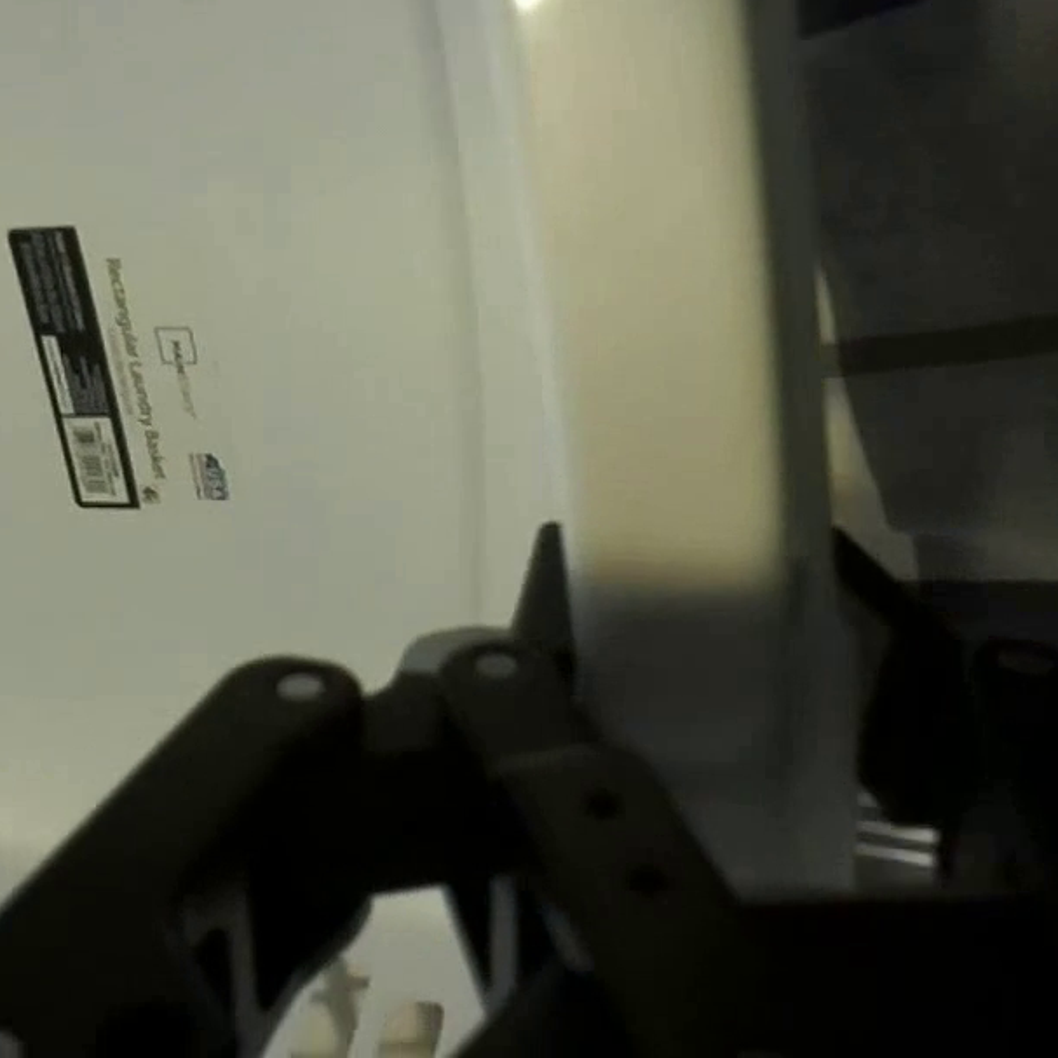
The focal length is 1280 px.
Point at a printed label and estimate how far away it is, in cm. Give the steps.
Location: (74, 368)
Edge pixels: (101, 253), (164, 503)
Apparent size = sqrt((164 - 101)**2 + (503 - 253)**2) = 258 px
Physical size ~ 9.0 cm
Depth = focal length * physical size / apparent size = 1280 * 9.0 / 258 = 44.7 cm
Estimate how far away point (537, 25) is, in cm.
12.6
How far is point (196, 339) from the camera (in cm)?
41.8
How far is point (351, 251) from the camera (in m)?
0.383
